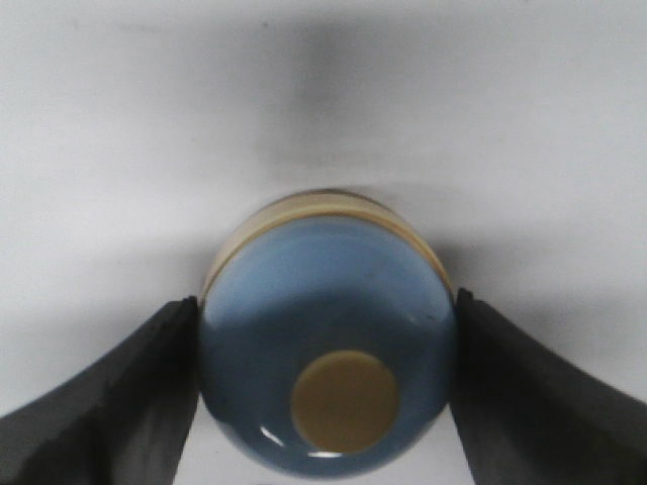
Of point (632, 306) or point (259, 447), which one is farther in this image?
point (632, 306)

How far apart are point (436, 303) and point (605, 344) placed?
63 millimetres

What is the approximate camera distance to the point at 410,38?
0.372ft

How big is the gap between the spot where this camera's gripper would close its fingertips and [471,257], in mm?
45

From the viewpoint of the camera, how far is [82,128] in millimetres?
113

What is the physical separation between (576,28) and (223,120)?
8.4 cm

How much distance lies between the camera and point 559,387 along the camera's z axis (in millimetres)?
76

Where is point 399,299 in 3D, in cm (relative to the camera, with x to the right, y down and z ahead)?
(1.4, 1.5, 9.5)

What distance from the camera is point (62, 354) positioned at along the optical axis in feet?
0.404

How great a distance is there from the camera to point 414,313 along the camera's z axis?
3.77 inches

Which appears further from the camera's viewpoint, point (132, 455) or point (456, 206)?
point (456, 206)

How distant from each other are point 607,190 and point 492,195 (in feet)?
0.093

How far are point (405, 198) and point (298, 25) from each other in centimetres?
4.7

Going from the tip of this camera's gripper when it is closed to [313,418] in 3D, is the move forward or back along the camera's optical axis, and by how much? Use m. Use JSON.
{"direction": "back", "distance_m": 0.026}

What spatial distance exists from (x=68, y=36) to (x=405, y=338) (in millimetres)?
95

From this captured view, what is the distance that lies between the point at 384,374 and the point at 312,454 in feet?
0.072

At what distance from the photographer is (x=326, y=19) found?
111 millimetres

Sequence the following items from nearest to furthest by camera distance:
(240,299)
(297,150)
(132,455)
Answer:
(132,455), (240,299), (297,150)

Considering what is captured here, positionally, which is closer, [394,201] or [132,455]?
[132,455]

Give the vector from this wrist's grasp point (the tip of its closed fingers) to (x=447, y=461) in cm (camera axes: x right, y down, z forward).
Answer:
(3.4, 3.2, 2.0)

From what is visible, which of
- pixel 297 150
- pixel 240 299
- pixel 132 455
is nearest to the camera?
pixel 132 455

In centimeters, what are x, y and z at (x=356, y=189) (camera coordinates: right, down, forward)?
(0.8, -0.8, 12.0)

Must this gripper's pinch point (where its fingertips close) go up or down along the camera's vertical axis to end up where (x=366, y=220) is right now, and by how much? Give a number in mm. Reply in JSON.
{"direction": "up", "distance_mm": 33}

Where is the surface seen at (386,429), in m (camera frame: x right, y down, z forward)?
(0.011, 0.038, 0.092)

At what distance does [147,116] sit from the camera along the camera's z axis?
11.3cm

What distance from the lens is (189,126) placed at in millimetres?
114

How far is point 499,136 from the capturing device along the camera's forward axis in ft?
0.392
